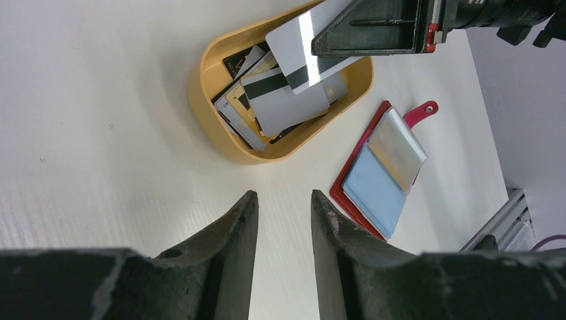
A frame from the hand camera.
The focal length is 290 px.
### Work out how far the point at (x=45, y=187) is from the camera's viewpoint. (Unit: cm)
around 17.4 centimeters

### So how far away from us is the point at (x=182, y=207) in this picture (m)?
around 0.218 meters

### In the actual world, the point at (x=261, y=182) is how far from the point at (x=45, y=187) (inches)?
around 5.9 inches

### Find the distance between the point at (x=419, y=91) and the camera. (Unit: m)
around 0.429 meters

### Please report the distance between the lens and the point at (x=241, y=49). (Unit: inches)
around 10.0 inches

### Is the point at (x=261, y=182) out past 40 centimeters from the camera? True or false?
false

